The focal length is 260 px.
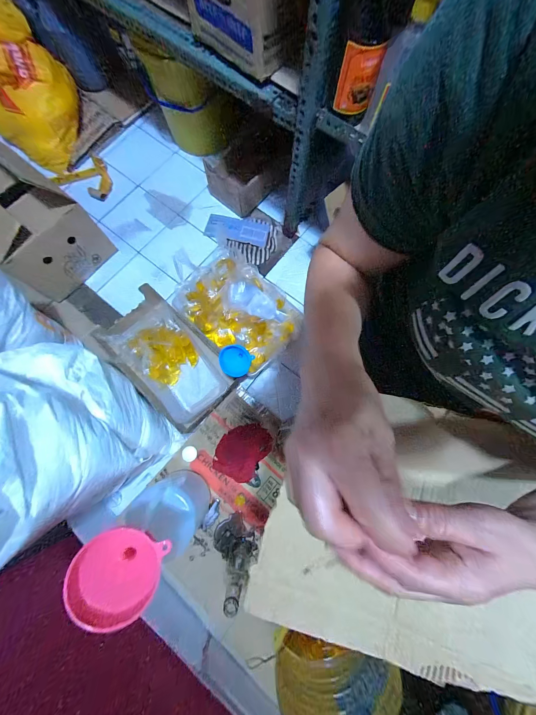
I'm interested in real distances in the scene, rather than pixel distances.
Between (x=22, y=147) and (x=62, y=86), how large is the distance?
0.819ft

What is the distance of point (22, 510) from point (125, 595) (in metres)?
0.189

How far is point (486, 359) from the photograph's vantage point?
0.644ft

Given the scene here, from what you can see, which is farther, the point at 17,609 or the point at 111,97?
the point at 111,97

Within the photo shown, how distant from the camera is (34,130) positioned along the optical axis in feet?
2.924

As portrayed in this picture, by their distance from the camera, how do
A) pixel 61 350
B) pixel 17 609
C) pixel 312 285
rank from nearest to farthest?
pixel 312 285 → pixel 61 350 → pixel 17 609

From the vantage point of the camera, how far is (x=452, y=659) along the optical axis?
0.948ft

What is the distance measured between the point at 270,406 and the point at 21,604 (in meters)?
0.787

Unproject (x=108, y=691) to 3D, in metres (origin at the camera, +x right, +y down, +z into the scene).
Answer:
(-0.319, 0.669, 0.511)

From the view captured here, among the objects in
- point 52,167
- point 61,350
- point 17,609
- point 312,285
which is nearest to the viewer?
point 312,285

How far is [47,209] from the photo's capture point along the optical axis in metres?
0.673

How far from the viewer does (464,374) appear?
0.216 metres

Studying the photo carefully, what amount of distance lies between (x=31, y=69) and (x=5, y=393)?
1.122 meters

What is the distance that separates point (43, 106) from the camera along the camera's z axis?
87.2 cm

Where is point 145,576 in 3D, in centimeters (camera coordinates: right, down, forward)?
(-19.1, 34.0, 39.7)

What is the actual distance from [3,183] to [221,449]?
119.6 cm

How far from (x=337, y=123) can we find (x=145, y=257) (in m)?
0.682

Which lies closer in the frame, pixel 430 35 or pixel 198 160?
pixel 430 35

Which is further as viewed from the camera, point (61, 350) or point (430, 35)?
point (61, 350)

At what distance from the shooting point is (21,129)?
0.877 m

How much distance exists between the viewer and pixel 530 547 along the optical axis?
17.4 centimetres

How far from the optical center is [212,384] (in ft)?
2.543

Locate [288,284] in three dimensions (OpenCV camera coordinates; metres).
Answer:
(0.067, -0.245, 0.858)
